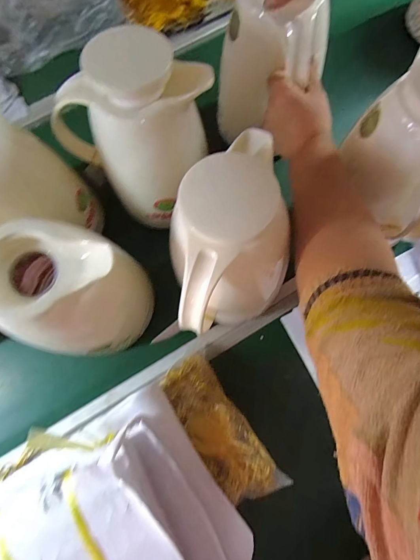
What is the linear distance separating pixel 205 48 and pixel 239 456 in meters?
0.75

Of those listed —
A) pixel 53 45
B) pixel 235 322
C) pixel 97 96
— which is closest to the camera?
pixel 97 96

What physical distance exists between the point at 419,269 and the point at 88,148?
53.6 centimetres

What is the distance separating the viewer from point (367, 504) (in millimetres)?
165

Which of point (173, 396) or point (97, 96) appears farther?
point (173, 396)

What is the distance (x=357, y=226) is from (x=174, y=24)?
23.05 inches

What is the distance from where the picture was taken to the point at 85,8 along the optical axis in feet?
2.09

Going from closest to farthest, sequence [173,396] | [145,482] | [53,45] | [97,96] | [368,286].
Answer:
[368,286]
[97,96]
[145,482]
[173,396]
[53,45]

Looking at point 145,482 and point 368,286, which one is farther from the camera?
point 145,482

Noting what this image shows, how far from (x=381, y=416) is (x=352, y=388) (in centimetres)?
3.2

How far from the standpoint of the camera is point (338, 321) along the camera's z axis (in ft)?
0.82

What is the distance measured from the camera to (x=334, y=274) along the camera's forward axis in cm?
27.7

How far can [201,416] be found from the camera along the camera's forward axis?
15.96 inches

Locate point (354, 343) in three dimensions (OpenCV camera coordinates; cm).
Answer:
(10.5, 4.6, 23.0)

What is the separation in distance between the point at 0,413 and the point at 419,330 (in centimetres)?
57.3

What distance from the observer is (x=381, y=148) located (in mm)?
343

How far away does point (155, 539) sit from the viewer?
0.33m

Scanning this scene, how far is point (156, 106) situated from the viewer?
0.32 m

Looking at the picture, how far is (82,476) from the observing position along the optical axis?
0.34m

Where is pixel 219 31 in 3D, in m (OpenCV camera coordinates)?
(0.019, -0.510, 0.619)

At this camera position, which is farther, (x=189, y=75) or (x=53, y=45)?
(x=53, y=45)

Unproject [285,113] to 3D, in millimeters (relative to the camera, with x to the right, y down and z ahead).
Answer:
(90, -198, 363)

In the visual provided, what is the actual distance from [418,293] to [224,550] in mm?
437
